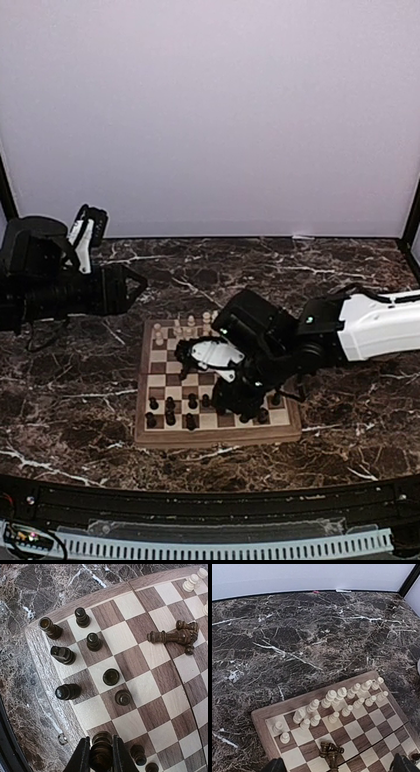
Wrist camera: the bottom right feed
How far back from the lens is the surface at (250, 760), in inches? 11.5 inches
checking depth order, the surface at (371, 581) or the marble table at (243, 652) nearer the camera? The marble table at (243, 652)
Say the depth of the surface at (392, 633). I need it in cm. 57.9 centimeters
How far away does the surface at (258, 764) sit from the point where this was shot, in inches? 11.5 inches
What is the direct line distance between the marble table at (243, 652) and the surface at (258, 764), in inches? 9.2 inches
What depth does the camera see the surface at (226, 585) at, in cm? 47.6 centimeters
